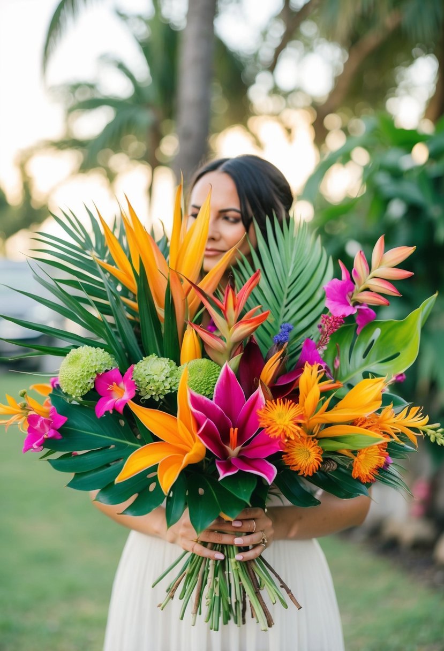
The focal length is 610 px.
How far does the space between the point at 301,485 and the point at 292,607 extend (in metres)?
0.37

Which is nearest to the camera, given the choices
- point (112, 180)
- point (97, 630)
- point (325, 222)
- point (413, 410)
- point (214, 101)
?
point (413, 410)

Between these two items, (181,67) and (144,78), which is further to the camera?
(144,78)

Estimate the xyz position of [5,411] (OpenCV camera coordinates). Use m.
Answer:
(-0.38, 0.15, 1.08)

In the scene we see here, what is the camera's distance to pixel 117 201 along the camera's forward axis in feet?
4.11

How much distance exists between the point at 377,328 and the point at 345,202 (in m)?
2.74

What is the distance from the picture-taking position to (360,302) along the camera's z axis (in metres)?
1.14

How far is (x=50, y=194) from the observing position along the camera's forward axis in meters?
16.9

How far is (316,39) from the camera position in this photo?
8734 mm

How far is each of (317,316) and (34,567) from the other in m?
3.37

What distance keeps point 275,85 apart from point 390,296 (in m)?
8.14

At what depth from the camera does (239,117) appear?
11.4 meters

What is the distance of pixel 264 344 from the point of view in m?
1.22

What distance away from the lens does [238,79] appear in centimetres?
1059

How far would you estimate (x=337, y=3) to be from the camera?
231 inches

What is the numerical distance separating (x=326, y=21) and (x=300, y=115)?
19.3 feet

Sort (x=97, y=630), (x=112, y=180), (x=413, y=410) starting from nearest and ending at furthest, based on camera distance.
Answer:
(x=413, y=410) < (x=97, y=630) < (x=112, y=180)

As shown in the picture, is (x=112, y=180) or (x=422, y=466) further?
(x=112, y=180)

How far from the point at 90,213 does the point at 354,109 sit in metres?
9.08

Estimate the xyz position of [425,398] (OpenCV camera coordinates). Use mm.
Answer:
(1275, 454, 3846)

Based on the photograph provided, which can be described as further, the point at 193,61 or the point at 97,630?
the point at 193,61

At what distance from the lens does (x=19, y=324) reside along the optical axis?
118 centimetres

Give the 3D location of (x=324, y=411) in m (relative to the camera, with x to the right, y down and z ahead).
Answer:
(0.17, 0.14, 1.02)
